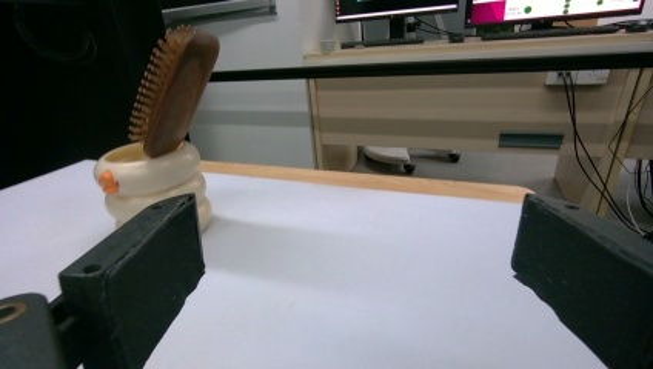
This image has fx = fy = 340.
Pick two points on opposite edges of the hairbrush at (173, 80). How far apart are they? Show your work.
True span ≈ 12.5 cm
Edge pixels: (145, 153), (195, 27)
Span in pixels = √((195 - 145)² + (153 - 27)²) = 136 px
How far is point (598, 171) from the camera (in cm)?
122.6
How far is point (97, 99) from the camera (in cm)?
145.6
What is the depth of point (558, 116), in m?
1.211
